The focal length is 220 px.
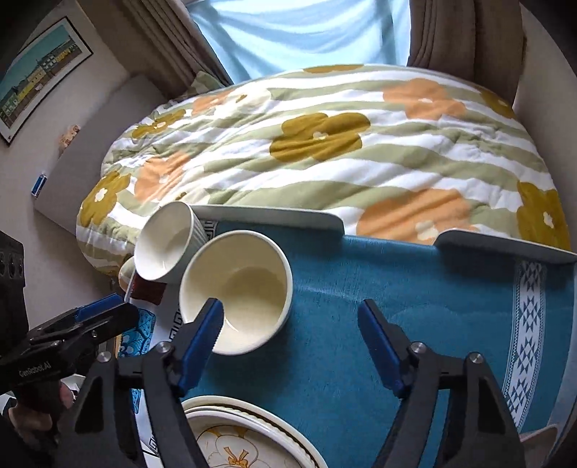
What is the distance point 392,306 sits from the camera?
0.171m

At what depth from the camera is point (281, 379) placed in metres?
0.176

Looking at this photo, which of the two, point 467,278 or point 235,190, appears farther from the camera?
point 235,190

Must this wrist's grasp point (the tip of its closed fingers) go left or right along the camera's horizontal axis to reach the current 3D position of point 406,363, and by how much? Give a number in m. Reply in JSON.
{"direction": "right", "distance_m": 0.043}

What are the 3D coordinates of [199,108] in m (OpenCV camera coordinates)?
(-0.389, -0.599, 0.777)

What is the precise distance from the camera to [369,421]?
0.136 m

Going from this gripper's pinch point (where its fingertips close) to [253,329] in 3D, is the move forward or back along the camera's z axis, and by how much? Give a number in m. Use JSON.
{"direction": "forward", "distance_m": 0.065}

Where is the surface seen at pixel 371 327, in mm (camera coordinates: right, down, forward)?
(39, 38, 94)

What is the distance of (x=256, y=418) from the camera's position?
0.436ft

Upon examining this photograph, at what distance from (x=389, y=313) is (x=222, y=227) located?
0.675ft

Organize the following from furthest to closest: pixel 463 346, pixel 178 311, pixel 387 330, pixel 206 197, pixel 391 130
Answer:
pixel 206 197 > pixel 391 130 > pixel 178 311 > pixel 463 346 > pixel 387 330

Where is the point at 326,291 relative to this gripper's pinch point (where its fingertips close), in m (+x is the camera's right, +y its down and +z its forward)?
(0.033, 0.006, 0.066)

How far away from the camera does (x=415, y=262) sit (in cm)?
17.7

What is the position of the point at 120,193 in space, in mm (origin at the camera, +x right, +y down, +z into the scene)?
(-591, -183, 600)

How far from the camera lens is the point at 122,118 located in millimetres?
781

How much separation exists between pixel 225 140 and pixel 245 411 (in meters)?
0.689

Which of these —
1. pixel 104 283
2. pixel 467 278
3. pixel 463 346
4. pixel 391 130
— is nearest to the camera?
pixel 463 346

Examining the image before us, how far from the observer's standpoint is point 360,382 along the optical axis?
0.155m

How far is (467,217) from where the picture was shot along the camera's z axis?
0.321 metres

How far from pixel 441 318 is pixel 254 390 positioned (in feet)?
0.606

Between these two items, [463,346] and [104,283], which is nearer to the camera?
[463,346]

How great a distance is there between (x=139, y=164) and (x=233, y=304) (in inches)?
30.87

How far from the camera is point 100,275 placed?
0.776 metres

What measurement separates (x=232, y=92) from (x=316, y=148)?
0.571 meters

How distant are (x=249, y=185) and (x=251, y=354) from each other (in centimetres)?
38.9

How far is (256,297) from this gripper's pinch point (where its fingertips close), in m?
0.086

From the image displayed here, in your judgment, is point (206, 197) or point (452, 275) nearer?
point (452, 275)
